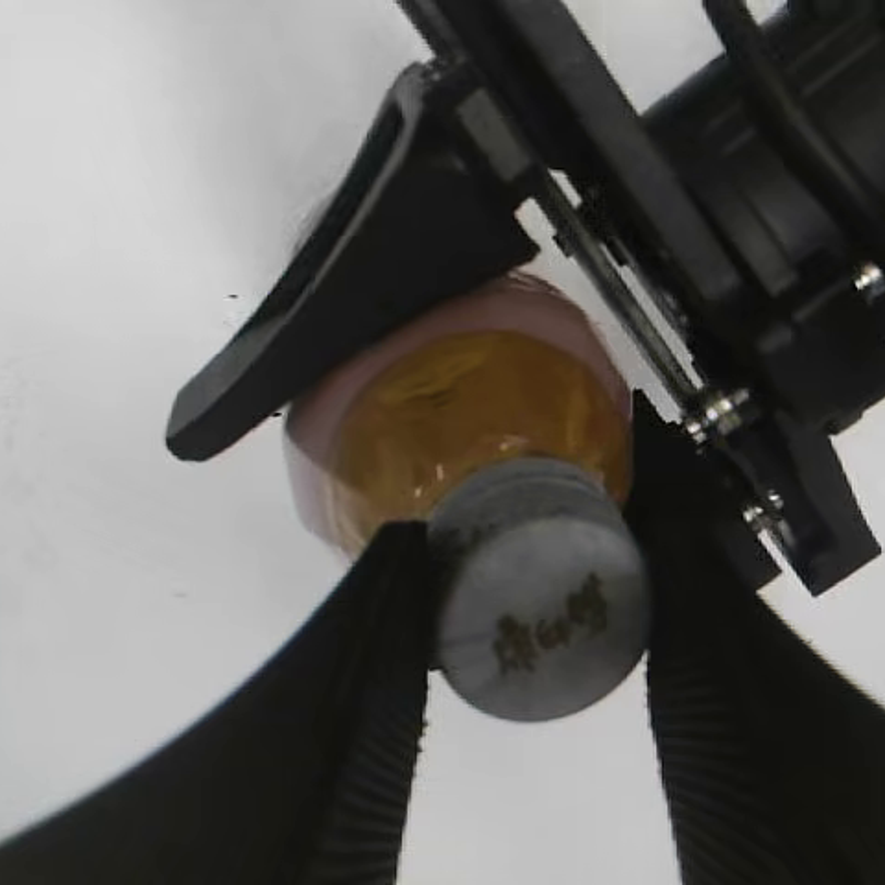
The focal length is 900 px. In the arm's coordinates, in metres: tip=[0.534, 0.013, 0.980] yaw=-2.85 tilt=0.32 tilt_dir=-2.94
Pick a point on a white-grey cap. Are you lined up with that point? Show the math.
White-grey cap: at (544, 607)
Spot straight below the gripper: (543, 598)
Error right in the picture ≈ -0.004 m
Error up in the picture ≈ 0.008 m
Picture right, in the arm's axes = (cos(yaw), sin(yaw)) = (cos(-2.85), sin(-2.85)) = (-0.958, -0.287)
Picture up, in the arm's axes = (-sin(yaw), cos(yaw)) = (0.287, -0.958)
Move = error right * picture right + error up * picture up = -0.004 * (-0.958, -0.287) + 0.008 * (0.287, -0.958) = (0.006, -0.007) m
New position = tip + move = (0.534, 0.013) + (0.006, -0.007) = (0.540, 0.006) m
Length of the move = sqrt(0.006^2 + (-0.007)^2) = 0.009 m
Lined up (within 0.02 m)? 0.009 < 0.02, so yes
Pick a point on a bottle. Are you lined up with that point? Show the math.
Bottle: at (480, 424)
Spot straight below the gripper: (543, 598)
Error right in the picture ≈ -0.002 m
Error up in the picture ≈ 0.015 m
Picture right, in the arm's axes = (cos(yaw), sin(yaw)) = (cos(-2.85), sin(-2.85)) = (-0.958, -0.287)
Picture up, in the arm's axes = (-sin(yaw), cos(yaw)) = (0.287, -0.958)
Move = error right * picture right + error up * picture up = -0.002 * (-0.958, -0.287) + 0.015 * (0.287, -0.958) = (0.006, -0.014) m
New position = tip + move = (0.534, 0.013) + (0.006, -0.014) = (0.540, -0.001) m
Length of the move = sqrt(0.006^2 + (-0.014)^2) = 0.015 m
Lined up (within 0.02 m)? 0.015 < 0.02, so yes
